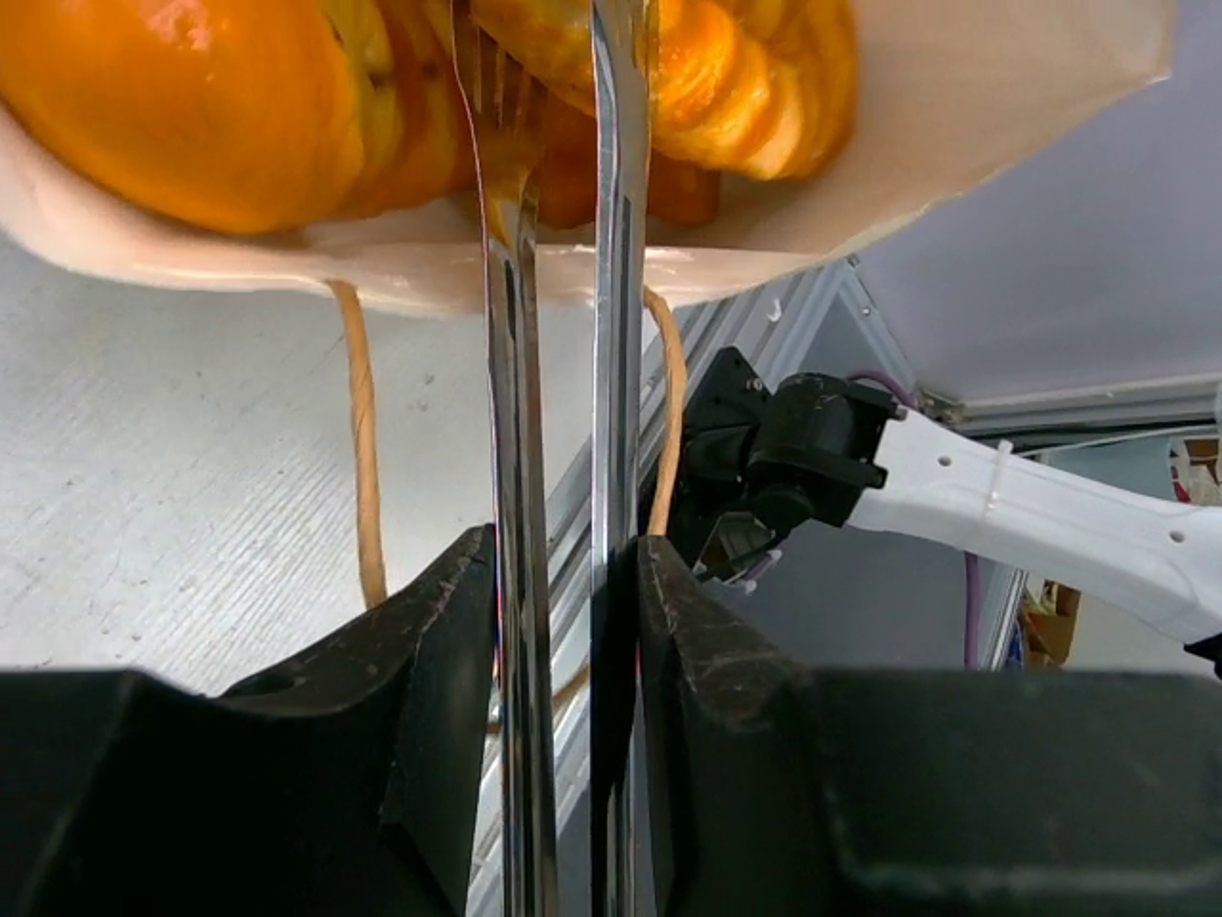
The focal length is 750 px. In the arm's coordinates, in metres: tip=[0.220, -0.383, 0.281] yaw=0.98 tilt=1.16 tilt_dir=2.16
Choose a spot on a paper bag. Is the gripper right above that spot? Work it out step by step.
Paper bag: pixel (974, 85)
Where the gripper would land: (569, 549)
Offset right in the image ≈ 0.149 m
Offset up in the image ≈ 0.154 m
Image right, in the arm's axes = (cos(yaw), sin(yaw)) = (cos(0.98), sin(0.98)) = (0.557, 0.830)
Image up, in the arm's axes = (-sin(yaw), cos(yaw)) = (-0.830, 0.557)
Move = offset right × image right + offset up × image up = 0.149 × (0.557, 0.830) + 0.154 × (-0.830, 0.557) = (-0.045, 0.209) m
Target = tip + move = (0.220, -0.383) + (-0.045, 0.209) = (0.175, -0.174) m
Length of the move = √((-0.045)² + 0.209²) = 0.214 m
Lined up (within 0.02 m)? 0.214 ≥ 0.02, so no
